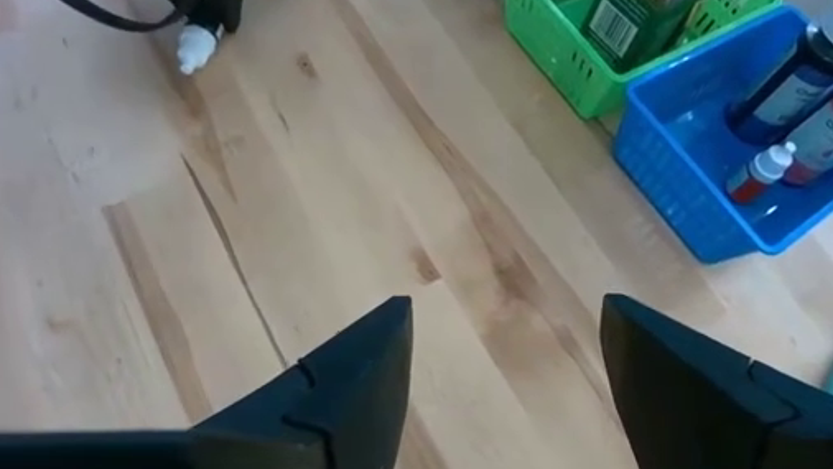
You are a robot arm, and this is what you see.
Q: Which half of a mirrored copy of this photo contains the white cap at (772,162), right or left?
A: left
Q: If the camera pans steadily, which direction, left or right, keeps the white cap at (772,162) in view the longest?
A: right
